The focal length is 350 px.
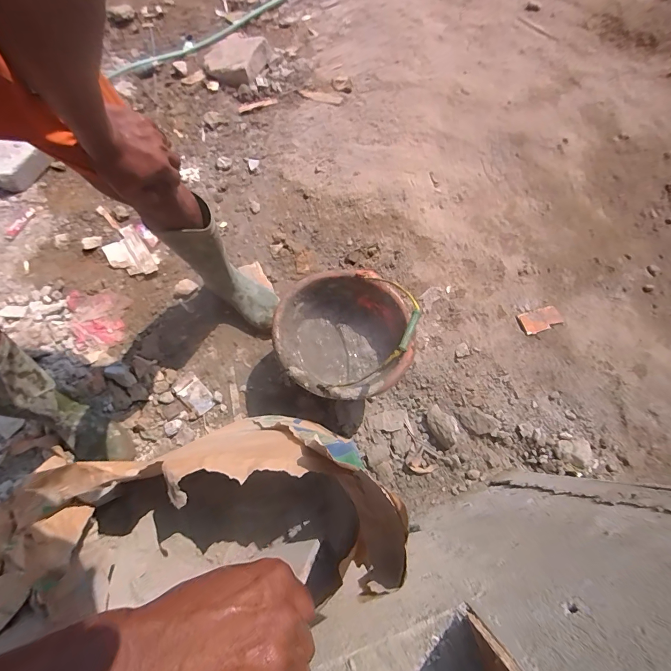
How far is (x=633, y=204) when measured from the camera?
40.01 inches

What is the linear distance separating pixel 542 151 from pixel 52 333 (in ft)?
4.911

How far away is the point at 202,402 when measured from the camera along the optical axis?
0.882m

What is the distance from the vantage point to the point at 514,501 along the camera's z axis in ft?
2.018

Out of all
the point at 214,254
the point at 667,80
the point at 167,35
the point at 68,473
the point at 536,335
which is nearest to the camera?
the point at 68,473

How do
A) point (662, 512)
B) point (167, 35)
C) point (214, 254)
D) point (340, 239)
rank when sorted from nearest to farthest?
point (662, 512), point (214, 254), point (340, 239), point (167, 35)

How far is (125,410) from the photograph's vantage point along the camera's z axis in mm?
872

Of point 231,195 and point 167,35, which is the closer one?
point 231,195

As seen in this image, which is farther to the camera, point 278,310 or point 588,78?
point 588,78

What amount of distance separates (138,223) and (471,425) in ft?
3.558

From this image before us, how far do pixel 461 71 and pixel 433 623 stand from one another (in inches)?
60.45

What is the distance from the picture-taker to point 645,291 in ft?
2.919

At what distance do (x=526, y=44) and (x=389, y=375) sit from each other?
1417 millimetres

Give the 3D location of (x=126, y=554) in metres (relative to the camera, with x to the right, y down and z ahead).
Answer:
(-0.240, 0.253, 0.407)

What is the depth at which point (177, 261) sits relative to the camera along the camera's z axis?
3.359 feet

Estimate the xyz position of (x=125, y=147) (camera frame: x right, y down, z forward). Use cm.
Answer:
(-27.5, -24.6, 46.3)

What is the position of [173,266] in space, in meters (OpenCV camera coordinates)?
(-0.467, -0.198, 1.019)

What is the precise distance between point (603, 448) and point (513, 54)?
4.539 feet

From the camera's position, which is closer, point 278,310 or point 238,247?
point 278,310

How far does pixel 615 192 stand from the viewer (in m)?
1.015

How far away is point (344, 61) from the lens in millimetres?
1325

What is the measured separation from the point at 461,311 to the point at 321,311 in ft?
1.197

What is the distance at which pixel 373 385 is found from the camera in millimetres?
695
